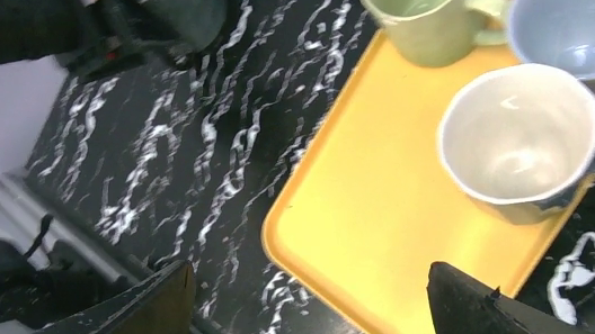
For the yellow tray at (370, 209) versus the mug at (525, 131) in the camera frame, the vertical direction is down.
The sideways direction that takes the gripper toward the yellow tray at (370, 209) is right.
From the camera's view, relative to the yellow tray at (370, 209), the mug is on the right.
